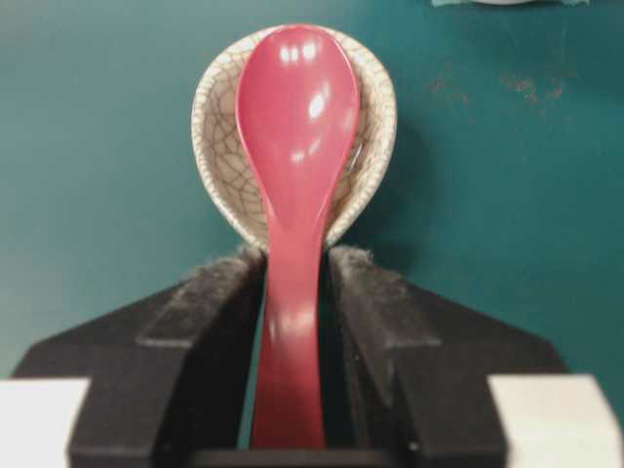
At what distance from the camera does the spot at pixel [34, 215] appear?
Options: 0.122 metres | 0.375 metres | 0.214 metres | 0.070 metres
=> 0.214 metres
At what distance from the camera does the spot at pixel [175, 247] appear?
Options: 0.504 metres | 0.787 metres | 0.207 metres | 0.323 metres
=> 0.207 metres
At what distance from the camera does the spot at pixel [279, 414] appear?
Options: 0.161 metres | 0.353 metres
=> 0.161 metres
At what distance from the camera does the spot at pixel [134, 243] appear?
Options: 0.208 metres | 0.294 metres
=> 0.208 metres
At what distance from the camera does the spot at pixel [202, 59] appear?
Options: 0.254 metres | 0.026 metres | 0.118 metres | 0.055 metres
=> 0.254 metres
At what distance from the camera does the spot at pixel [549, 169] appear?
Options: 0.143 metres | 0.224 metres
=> 0.224 metres
